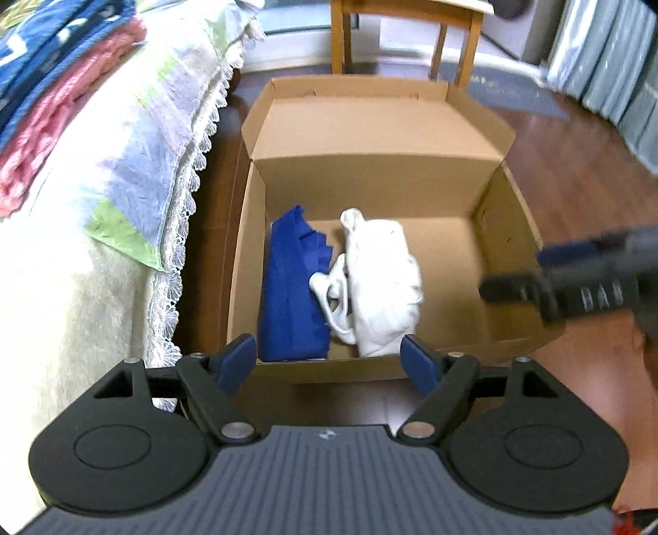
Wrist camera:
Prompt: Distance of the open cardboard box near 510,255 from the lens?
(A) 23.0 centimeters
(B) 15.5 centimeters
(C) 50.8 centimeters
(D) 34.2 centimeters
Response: D

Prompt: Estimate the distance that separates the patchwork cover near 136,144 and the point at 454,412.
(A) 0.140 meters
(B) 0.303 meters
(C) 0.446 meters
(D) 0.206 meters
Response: C

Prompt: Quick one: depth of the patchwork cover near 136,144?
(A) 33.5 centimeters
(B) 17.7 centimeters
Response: A

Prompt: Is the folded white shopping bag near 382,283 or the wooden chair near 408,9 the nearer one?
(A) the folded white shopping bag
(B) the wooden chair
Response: A

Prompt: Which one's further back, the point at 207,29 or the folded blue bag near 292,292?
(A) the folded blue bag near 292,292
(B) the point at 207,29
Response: B

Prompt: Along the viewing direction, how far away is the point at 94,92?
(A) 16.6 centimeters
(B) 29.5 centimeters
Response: B

